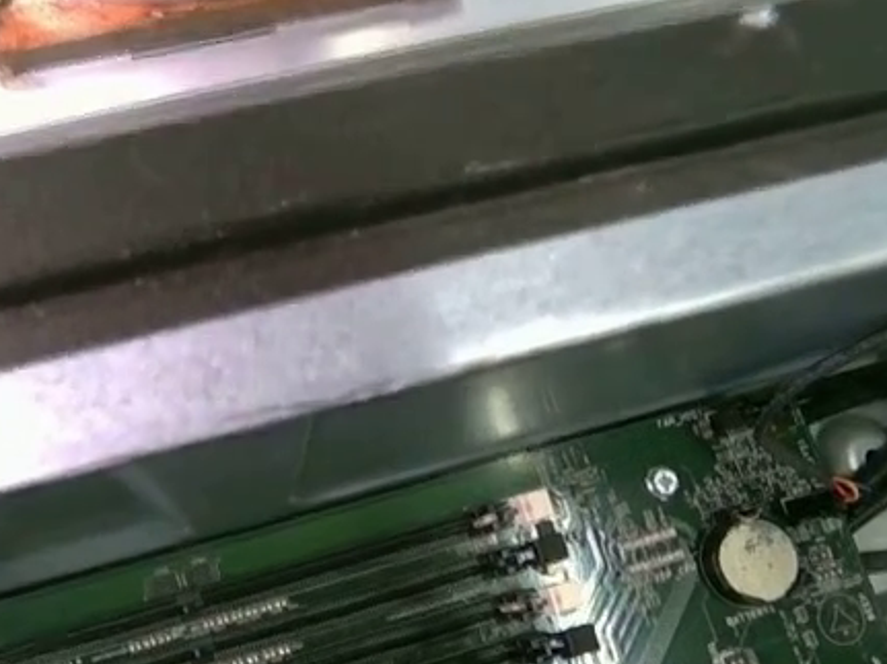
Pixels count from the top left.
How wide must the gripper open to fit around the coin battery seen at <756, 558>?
23 mm

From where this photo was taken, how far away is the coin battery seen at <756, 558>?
194 mm

